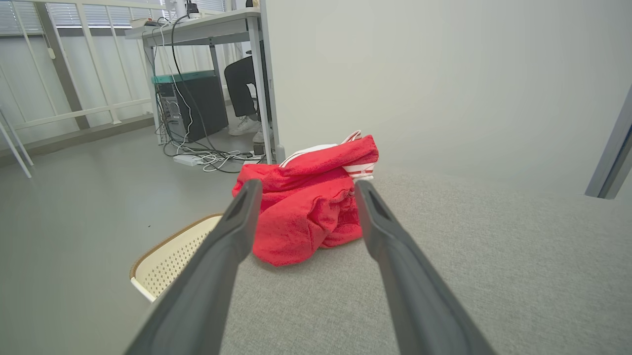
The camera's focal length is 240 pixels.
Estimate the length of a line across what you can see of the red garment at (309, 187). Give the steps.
True size ≈ 12.1 cm
Edge pixels: (299, 154), (327, 247)
Size in pixels = sqrt((327 - 299)^2 + (247 - 154)^2) = 97 px
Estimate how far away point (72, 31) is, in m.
1.753
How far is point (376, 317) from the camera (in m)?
0.216
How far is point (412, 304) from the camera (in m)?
0.056
